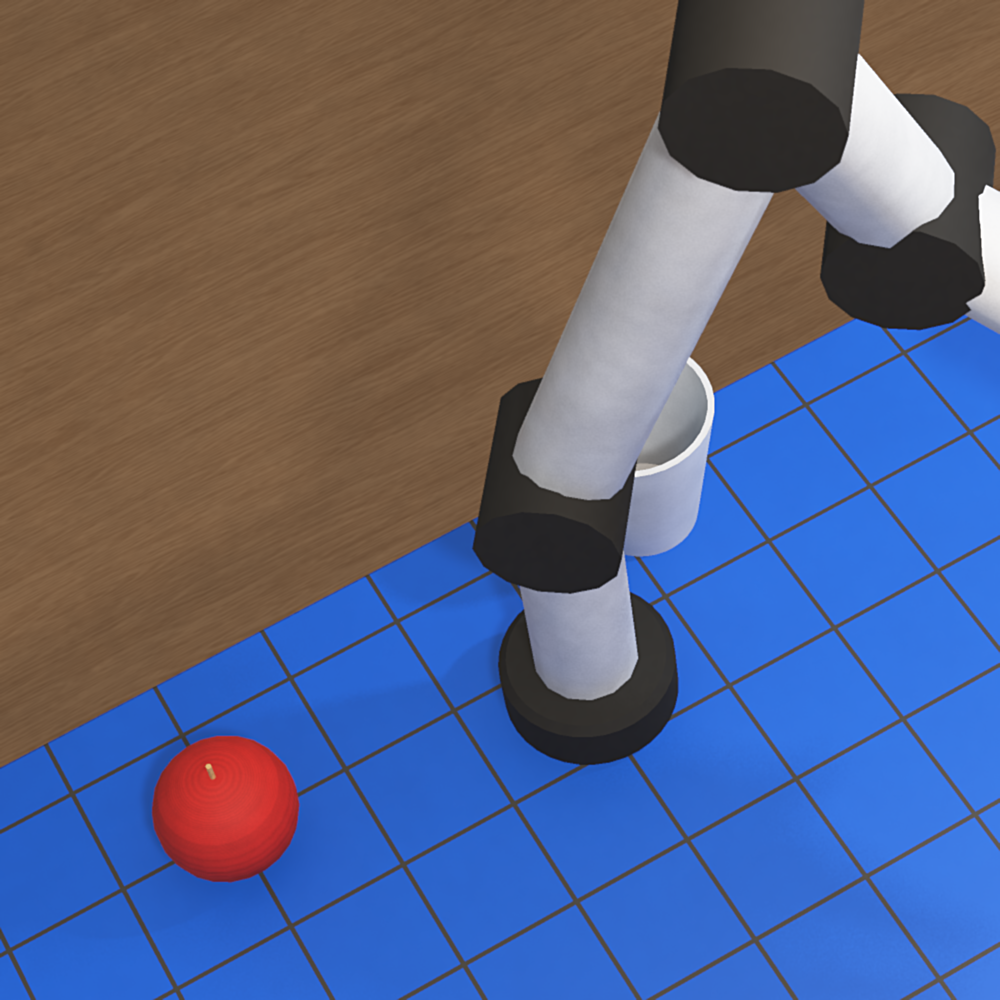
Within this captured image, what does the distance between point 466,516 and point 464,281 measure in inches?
9.69

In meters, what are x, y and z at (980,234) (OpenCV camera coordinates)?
(0.185, -0.102, 1.087)

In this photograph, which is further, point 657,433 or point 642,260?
point 657,433

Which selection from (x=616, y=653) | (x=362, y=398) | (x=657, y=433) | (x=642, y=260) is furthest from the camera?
(x=362, y=398)

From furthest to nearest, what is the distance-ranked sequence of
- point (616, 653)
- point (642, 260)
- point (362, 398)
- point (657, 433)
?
point (362, 398) > point (657, 433) > point (616, 653) > point (642, 260)

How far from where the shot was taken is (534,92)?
2578 mm

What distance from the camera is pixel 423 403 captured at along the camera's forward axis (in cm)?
239.7

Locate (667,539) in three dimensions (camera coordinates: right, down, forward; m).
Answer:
(0.082, 0.019, 1.376)

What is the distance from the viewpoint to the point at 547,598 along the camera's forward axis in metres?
1.235

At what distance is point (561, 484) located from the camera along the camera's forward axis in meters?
1.156

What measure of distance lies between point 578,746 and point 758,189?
41.3cm

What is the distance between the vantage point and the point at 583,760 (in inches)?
51.91

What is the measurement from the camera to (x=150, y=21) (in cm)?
268.0

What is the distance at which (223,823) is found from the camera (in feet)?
4.153

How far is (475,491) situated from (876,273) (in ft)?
4.138

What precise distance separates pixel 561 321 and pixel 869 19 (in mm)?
432

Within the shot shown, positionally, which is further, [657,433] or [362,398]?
[362,398]

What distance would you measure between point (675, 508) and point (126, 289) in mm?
1239

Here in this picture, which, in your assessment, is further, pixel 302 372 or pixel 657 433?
pixel 302 372

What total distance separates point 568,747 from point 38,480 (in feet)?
3.850

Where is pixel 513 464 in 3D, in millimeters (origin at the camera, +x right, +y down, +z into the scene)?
(6, -15, 1176)

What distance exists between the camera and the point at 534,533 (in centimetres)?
117.1

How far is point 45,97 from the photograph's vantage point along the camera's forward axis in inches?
103.94
